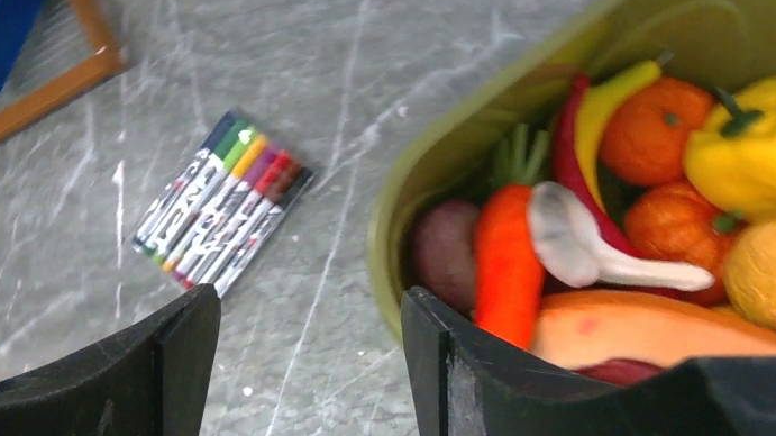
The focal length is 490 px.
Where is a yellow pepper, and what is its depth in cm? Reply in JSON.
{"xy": [740, 150], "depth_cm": 25.5}
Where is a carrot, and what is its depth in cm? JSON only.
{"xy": [509, 270], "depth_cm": 25.6}
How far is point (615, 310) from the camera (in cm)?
24.5
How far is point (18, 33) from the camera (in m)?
0.457
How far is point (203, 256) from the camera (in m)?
0.408
